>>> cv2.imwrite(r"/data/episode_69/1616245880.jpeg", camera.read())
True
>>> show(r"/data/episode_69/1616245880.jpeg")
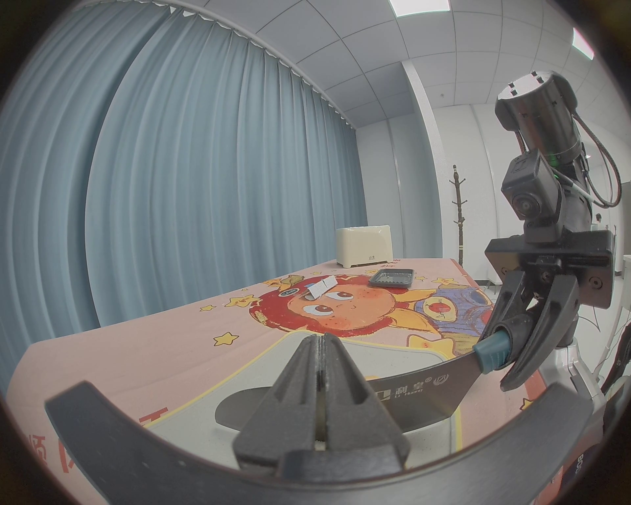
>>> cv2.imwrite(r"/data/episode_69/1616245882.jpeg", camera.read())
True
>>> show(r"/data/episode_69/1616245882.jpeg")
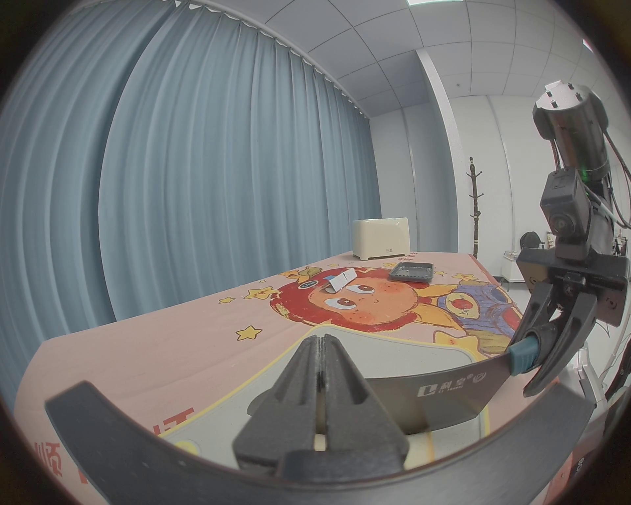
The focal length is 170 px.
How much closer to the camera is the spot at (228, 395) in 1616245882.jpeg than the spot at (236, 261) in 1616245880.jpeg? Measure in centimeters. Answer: 86.8
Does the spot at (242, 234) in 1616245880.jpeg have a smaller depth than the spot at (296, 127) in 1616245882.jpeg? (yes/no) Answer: Yes
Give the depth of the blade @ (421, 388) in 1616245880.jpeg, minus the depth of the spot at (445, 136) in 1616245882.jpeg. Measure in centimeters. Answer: -119.7
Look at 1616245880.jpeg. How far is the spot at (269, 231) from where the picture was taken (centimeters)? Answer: 118.4
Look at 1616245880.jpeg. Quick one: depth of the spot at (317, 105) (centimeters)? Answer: 180.8
